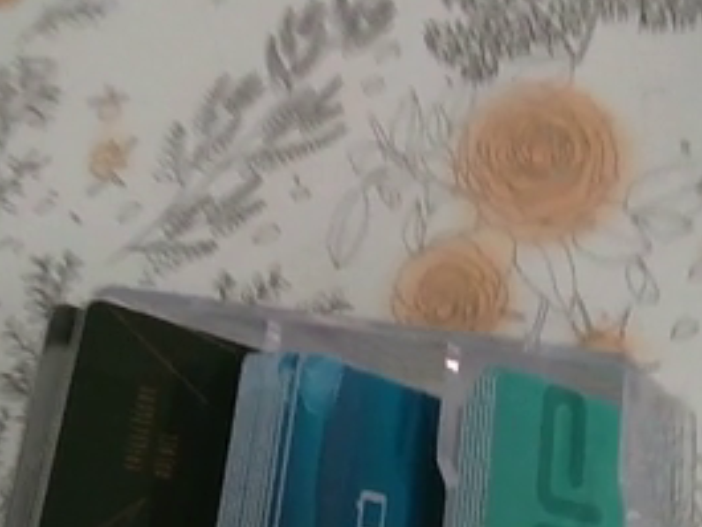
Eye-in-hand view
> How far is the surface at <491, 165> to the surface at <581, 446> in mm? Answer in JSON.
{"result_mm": 84}
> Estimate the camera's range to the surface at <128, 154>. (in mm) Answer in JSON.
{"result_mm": 274}
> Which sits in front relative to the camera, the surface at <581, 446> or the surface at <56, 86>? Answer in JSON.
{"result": "surface at <581, 446>"}
